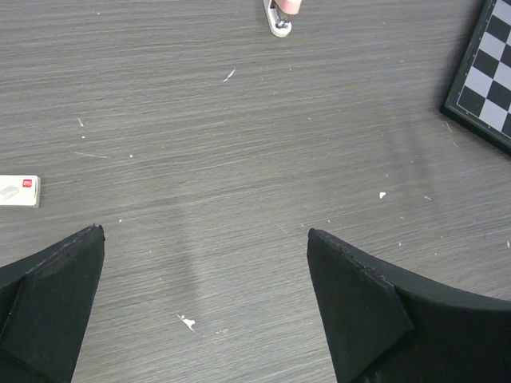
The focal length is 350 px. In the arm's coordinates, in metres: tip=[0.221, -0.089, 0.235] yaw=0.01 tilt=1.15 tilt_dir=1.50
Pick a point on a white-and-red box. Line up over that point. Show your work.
White-and-red box: pixel (2, 191)
Going straight down, the gripper lands at: (169, 267)
Offset right in the image ≈ -0.166 m
Offset up in the image ≈ 0.070 m
Image right, in the arm's axes = (cos(yaw), sin(yaw)) = (cos(0.01), sin(0.01)) = (1.000, 0.010)
Image up, in the arm's axes = (-sin(yaw), cos(yaw)) = (-0.010, 1.000)
Move = offset right × image right + offset up × image up = -0.166 × (1.000, 0.010) + 0.070 × (-0.010, 1.000) = (-0.167, 0.068) m
Goal = tip + move = (0.221, -0.089) + (-0.167, 0.068) = (0.054, -0.021) m
Length of the move = √((-0.167)² + 0.068²) = 0.180 m
Lined up before moving (within 0.02 m)? 0.180 ≥ 0.02, so no
